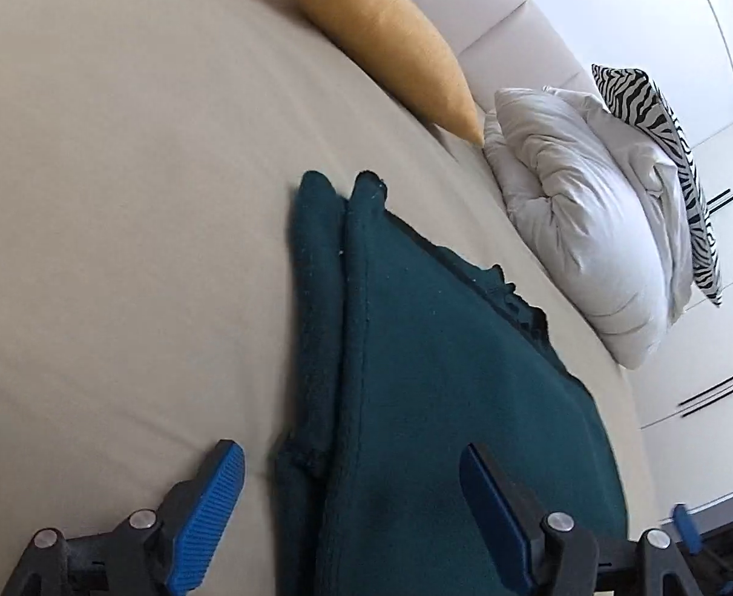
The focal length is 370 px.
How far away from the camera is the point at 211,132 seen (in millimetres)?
174

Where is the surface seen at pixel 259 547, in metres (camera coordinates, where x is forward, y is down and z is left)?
(0.092, 0.076, 0.033)

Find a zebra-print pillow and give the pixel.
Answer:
(676,152)

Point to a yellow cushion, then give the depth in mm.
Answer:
(387, 31), 417 mm

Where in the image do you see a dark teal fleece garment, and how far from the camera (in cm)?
[429, 412], 16.4 cm

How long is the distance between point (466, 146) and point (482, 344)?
61.4cm

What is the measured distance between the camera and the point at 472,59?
135.1cm

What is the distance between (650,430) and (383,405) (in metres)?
1.901

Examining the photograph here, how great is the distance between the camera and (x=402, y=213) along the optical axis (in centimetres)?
28.2

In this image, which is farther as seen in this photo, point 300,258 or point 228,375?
point 300,258

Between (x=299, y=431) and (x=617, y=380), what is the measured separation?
2.909ft

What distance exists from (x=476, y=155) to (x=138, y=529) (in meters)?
0.827

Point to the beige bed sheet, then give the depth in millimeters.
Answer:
[78, 231], 100 millimeters

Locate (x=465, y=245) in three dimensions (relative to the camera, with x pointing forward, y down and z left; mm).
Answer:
(352, -53, -96)

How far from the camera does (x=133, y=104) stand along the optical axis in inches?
5.68

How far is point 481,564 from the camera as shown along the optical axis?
13.2cm

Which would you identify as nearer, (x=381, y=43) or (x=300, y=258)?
(x=300, y=258)

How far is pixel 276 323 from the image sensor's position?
0.144 meters

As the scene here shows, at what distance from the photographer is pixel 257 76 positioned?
244mm

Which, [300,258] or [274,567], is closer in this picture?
[274,567]

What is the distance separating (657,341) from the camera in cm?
70.8
